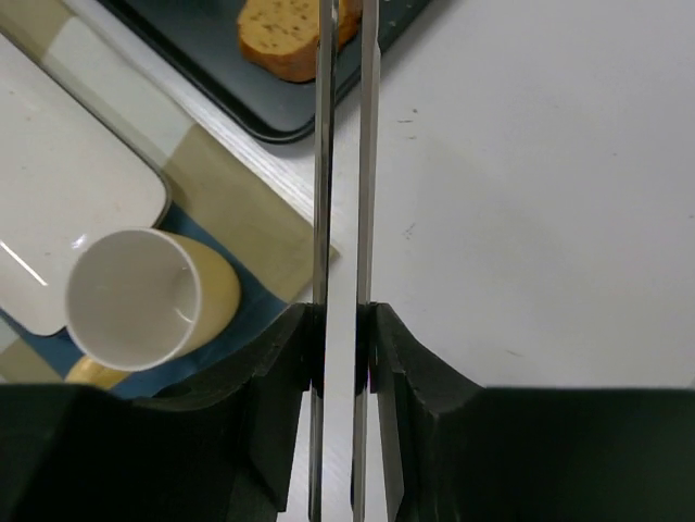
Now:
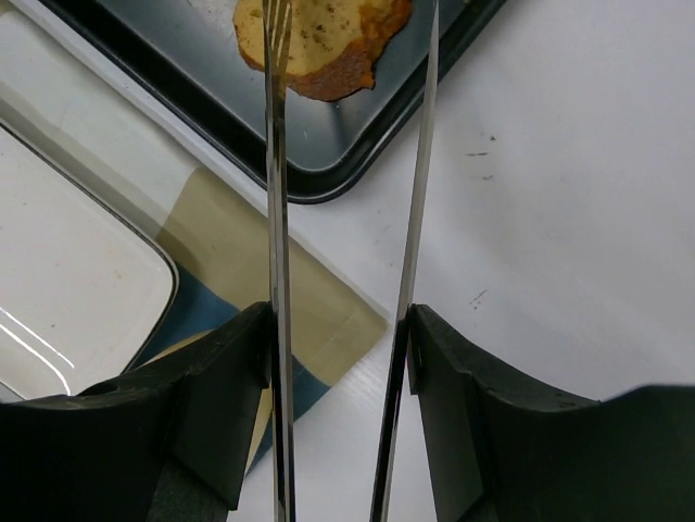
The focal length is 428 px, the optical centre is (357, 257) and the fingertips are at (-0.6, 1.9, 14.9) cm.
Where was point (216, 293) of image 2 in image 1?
[198, 223]
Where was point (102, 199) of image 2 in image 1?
[124, 139]
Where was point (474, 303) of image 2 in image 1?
[406, 234]
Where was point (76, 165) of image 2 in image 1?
[101, 120]
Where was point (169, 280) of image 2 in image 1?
[164, 198]
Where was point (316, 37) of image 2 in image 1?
[293, 33]
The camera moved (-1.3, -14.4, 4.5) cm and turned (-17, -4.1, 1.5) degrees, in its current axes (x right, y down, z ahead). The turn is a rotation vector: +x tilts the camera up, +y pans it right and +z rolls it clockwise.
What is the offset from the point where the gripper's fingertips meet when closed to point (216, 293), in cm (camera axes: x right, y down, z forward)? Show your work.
In image 1: (198, 223)
Lens distortion: small
Corrected for the turn = (198, 223) rotated by (17, 4.1, -1.5) degrees = (220, 95)
Parallax in y = 95 − 293 = -198 px
Pixels from centre = 95 − 257 = -162 px
Depth = (focal length × move down − pixels from centre × move ahead) / parallax = (428 × (-14.4) − (-162) × 4.5) / (-198) = (-6163.2 − (-729)) / (-198) = -5434.2 / (-198) = 27.4 cm
Right of the camera = (x − centre x) × depth / focal length = (216 − 357) × 27.4 / 428 = -9.0 cm
Down from the camera = (y − centre y) × depth / focal length = (293 − 257) × 27.4 / 428 = 2.3 cm
From the fingertips = (right, down, depth) − fingertips = (-9.0, 2.3, 27.4) − (-0.6, 1.9, 14.9) = (-8.4, 0.4, 12.5) cm
If I closed now, would that point be between the fingertips? no
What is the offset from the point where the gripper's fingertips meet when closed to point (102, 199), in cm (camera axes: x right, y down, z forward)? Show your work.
In image 1: (124, 139)
Lens distortion: small
Corrected for the turn = (124, 139) rotated by (17, 4.1, -1.5) degrees = (129, 0)
Parallax in y = 0 − 199 = -199 px
Pixels from centre = 0 − 257 = -257 px
Depth = (focal length × move down − pixels from centre × move ahead) / parallax = (428 × (-14.4) − (-257) × 4.5) / (-199) = (-6163.2 − (-1156.5)) / (-199) = -5006.7 / (-199) = 25.2 cm
Right of the camera ≈ -15.2 cm
Down from the camera ≈ -3.5 cm
From the fingertips = (right, down, depth) − fingertips = (-15.2, -3.5, 25.2) − (-0.6, 1.9, 14.9) = (-14.6, -5.4, 10.3) cm
If I closed now, would that point be between the fingertips? no
